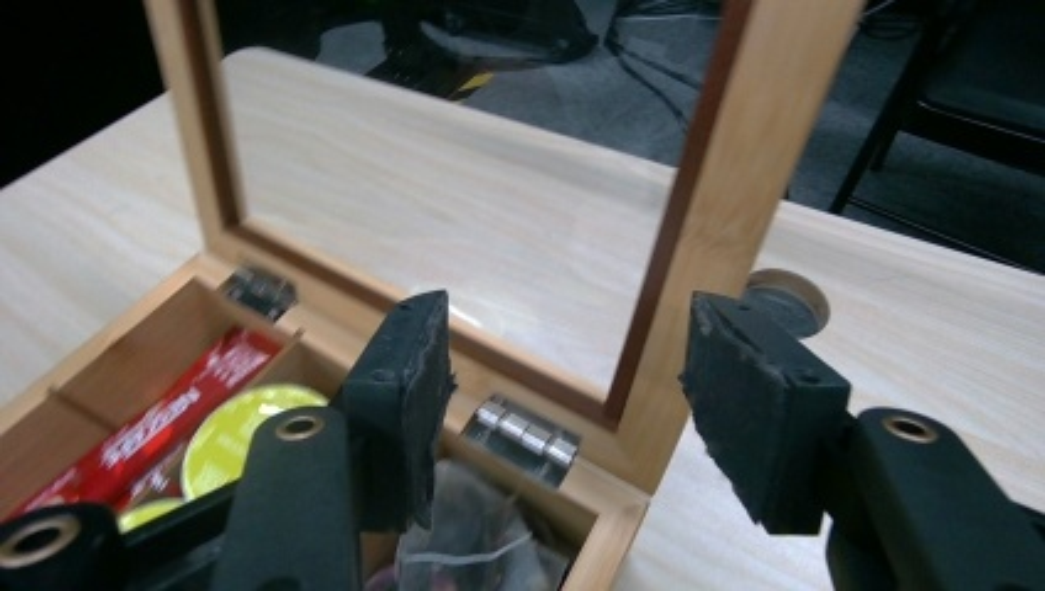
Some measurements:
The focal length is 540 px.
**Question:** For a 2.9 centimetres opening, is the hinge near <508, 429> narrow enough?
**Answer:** Yes

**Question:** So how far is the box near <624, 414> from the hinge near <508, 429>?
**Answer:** ~4.4 centimetres

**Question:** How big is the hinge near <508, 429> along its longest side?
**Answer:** ~3.8 centimetres

